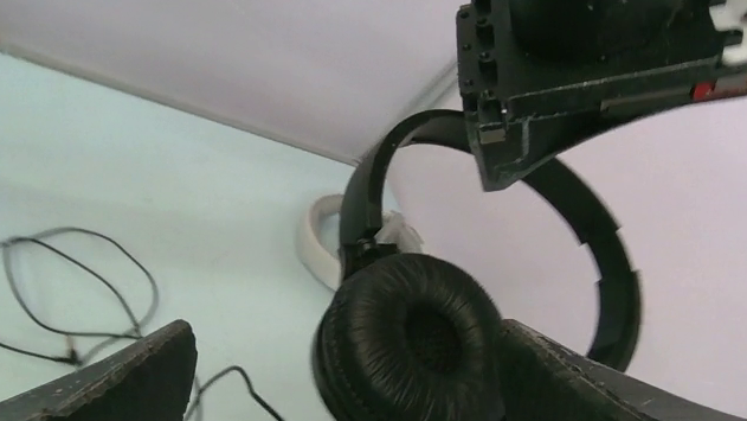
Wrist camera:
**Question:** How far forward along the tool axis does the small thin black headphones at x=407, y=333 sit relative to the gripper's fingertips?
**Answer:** Looking down the gripper's axis, the fingertips are behind the small thin black headphones at x=407, y=333 by 1 cm.

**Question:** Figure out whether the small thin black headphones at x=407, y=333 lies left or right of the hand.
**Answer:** With respect to the fingers, the small thin black headphones at x=407, y=333 is located on the right.

